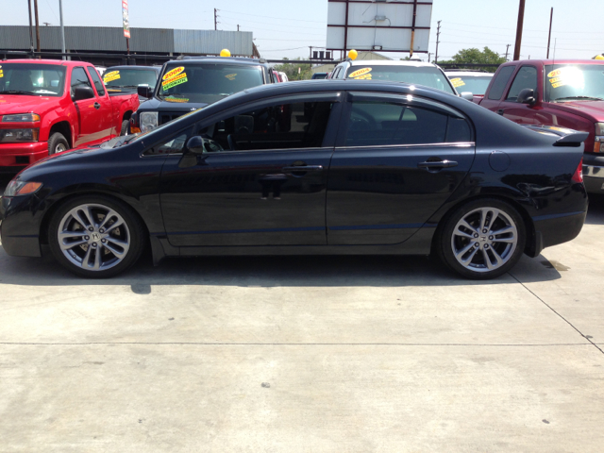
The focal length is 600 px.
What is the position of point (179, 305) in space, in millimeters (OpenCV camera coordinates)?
(-876, 565, 4277)

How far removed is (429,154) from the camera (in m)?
4.66

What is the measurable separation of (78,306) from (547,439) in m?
3.14

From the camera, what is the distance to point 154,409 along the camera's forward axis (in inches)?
116

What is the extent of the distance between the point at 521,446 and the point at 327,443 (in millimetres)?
865

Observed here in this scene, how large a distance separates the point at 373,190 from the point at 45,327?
2525 millimetres

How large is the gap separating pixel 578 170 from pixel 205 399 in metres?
3.55

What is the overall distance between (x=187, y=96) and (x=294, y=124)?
4853 mm

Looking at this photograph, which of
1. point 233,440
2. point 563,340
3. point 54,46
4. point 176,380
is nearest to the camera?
point 233,440

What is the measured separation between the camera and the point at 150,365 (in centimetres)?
337

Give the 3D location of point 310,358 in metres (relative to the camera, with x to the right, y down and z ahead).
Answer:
(0.05, 0.77, 3.48)

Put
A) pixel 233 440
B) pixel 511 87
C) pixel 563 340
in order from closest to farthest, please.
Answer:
pixel 233 440
pixel 563 340
pixel 511 87

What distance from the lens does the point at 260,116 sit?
4.74 meters

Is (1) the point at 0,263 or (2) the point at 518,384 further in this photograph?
(1) the point at 0,263

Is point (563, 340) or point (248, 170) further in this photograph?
point (248, 170)

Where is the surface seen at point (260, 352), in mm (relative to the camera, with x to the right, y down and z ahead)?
(-250, 750, 3549)

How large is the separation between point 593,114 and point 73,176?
582 centimetres

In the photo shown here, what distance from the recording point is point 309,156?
4.62 m

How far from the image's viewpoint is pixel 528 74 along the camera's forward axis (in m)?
8.62

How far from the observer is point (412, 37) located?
3250 centimetres

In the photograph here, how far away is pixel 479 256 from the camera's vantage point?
4.93m

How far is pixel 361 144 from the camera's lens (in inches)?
185

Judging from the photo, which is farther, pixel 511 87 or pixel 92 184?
pixel 511 87
